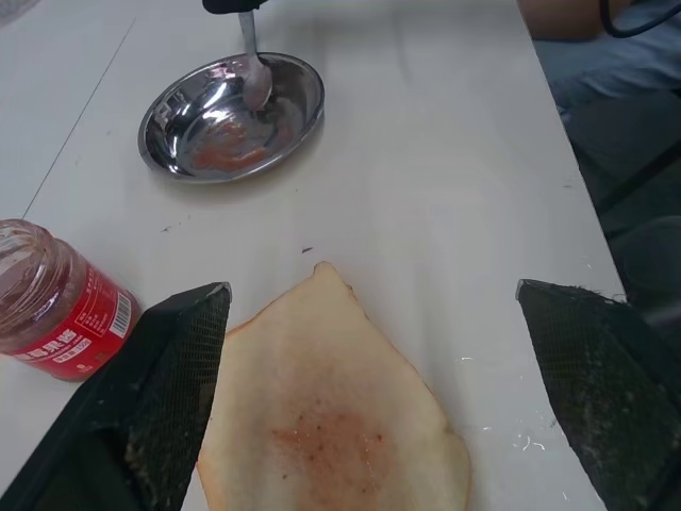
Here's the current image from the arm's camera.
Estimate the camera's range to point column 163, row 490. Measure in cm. Its depth is about 6.4 centimetres.
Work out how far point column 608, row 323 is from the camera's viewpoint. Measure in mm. Point column 608, row 323 sits about 70 millimetres away.
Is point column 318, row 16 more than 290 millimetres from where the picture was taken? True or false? true
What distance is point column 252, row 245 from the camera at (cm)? 25.8 centimetres from the camera.
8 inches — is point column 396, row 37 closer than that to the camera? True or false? false
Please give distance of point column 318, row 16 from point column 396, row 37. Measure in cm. The distance is about 8.7 centimetres.
